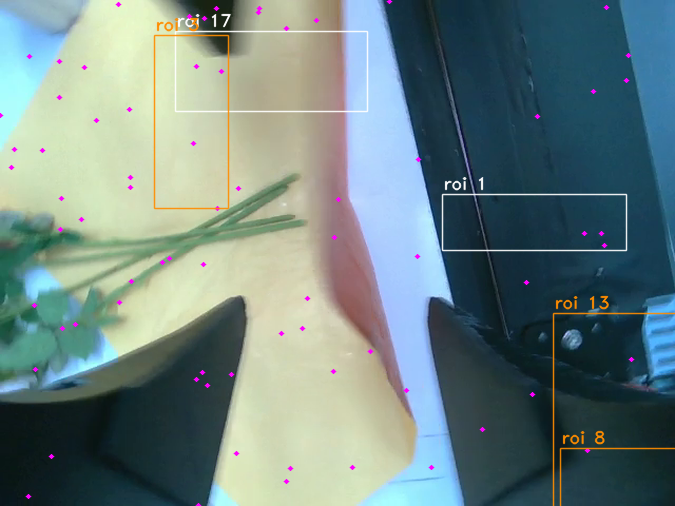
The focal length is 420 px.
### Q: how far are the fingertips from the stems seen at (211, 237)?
28.5cm

